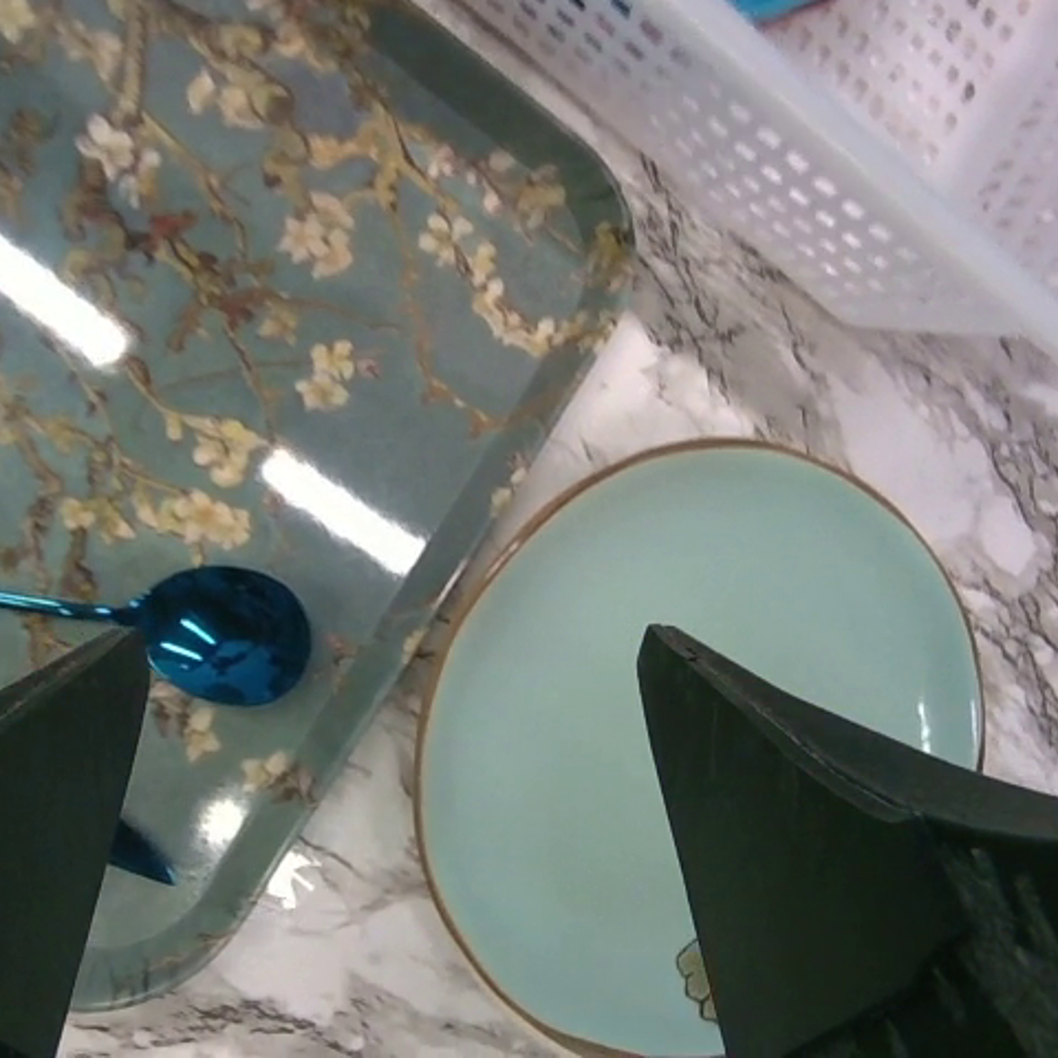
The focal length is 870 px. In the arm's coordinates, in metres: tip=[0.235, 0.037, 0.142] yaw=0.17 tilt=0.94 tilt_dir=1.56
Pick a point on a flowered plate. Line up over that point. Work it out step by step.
Flowered plate: at (117, 292)
Going straight down, the gripper lands at: (313, 617)
Offset right in the picture: about -0.058 m
Offset up in the picture: about 0.098 m
Picture right, in the arm's axes = (cos(yaw), sin(yaw)) = (cos(0.17), sin(0.17)) = (0.986, 0.169)
Picture up, in the arm's axes = (-sin(yaw), cos(yaw)) = (-0.169, 0.986)
Move = offset right * picture right + offset up * picture up = -0.058 * (0.986, 0.169) + 0.098 * (-0.169, 0.986) = (-0.074, 0.087) m
New position = tip + move = (0.235, 0.037) + (-0.074, 0.087) = (0.161, 0.124) m
Length of the move = sqrt((-0.074)^2 + 0.087^2) = 0.114 m
Lined up already (within 0.02 m)? 0.114 >= 0.02, so no
